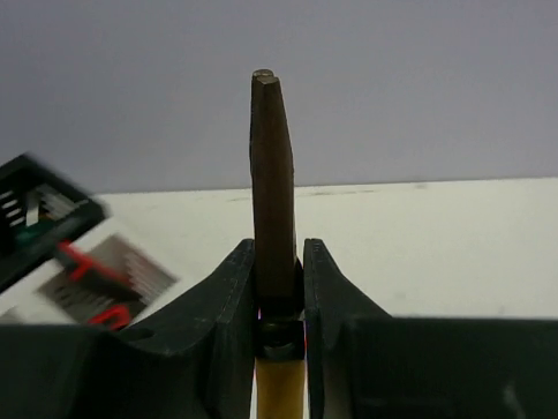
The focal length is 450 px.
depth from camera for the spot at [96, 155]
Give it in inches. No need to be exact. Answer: 21 in
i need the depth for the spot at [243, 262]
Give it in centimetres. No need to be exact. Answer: 12 cm
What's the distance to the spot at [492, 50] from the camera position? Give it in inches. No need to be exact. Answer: 19 in
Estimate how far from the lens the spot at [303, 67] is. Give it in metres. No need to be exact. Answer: 0.48 m
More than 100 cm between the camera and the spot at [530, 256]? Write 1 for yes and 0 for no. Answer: 0
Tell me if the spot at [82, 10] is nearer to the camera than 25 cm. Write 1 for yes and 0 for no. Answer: 0
